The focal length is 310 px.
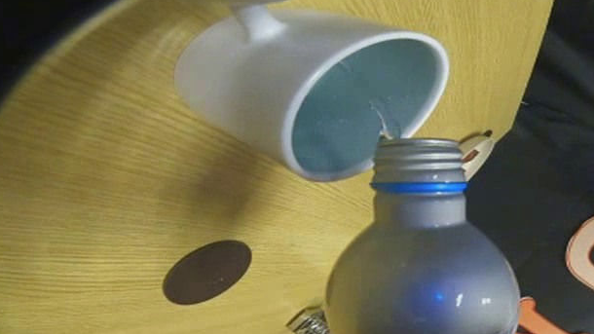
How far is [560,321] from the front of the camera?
19.21 inches

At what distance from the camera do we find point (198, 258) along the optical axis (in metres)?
0.261

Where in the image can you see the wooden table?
(96,199)

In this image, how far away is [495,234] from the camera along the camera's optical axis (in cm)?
69.2

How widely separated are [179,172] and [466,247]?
180 millimetres

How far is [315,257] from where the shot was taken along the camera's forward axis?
1.441 ft

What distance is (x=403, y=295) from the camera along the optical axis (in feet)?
0.249

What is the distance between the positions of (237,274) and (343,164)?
226 mm

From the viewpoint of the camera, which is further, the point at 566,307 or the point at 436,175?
the point at 566,307

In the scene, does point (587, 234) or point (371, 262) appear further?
point (587, 234)

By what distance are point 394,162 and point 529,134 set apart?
3.145 feet

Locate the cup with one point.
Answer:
(315,88)

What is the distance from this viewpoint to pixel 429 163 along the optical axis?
0.284 feet

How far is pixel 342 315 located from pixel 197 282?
0.228 meters

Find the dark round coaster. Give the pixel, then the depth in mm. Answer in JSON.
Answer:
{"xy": [205, 272], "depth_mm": 278}

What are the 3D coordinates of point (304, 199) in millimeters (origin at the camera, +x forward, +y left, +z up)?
(332, -8, -39)

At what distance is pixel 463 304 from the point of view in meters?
0.069

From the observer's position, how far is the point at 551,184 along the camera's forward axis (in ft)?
2.201

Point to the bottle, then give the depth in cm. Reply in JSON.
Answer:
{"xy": [422, 306], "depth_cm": 7.2}

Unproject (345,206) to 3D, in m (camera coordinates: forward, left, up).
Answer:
(0.412, -0.064, -0.061)

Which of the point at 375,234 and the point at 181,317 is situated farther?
the point at 181,317
